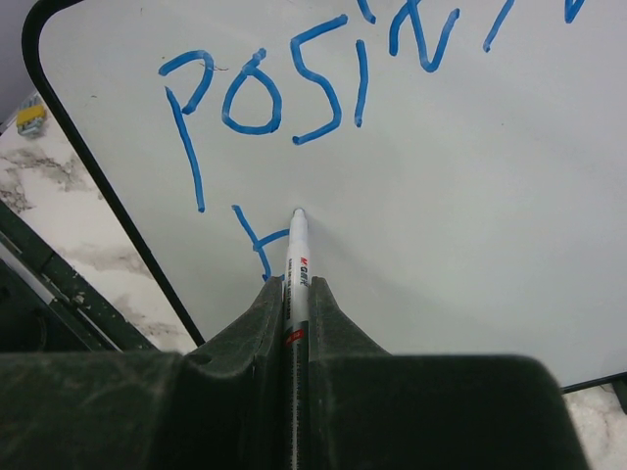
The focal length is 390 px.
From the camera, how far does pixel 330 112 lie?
0.573 ft

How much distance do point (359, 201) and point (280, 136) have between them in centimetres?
5.0

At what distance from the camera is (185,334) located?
1.122ft

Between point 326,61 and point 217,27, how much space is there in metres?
0.05

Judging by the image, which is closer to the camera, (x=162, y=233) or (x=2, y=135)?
(x=162, y=233)

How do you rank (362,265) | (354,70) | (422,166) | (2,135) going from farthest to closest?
(2,135) > (362,265) > (422,166) > (354,70)

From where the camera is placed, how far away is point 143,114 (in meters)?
0.17

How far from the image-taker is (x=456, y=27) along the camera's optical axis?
16.1cm

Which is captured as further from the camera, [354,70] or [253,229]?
[253,229]

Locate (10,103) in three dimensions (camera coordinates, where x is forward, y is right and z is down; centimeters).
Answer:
(48.4, -39.0, -17.0)

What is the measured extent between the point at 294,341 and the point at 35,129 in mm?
500

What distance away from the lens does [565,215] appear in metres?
0.20

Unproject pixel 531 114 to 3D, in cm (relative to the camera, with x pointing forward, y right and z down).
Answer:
(17.8, 10.0, -5.7)

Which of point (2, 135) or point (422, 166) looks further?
point (2, 135)

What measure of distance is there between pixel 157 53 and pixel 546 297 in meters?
0.24

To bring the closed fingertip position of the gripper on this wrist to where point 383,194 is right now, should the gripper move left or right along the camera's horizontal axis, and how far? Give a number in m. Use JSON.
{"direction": "right", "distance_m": 0.040}

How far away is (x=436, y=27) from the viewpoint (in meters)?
0.16

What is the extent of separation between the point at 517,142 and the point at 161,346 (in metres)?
0.32

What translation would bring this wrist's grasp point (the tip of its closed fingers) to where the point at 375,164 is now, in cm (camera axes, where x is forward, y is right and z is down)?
(3.7, 3.5, -5.5)

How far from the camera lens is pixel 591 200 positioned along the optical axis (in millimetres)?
198

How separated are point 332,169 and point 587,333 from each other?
19.4 cm

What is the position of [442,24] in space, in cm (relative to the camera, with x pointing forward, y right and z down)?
(16.0, 5.3, -8.9)

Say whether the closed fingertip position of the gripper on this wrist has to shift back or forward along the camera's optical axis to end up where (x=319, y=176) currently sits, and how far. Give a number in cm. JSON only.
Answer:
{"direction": "forward", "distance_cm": 3.9}

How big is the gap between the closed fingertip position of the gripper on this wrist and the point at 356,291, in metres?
0.07

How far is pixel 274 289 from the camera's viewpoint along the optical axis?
0.428 ft

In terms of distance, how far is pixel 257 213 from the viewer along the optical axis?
0.20 meters

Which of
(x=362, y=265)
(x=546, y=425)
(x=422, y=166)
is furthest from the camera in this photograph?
(x=362, y=265)
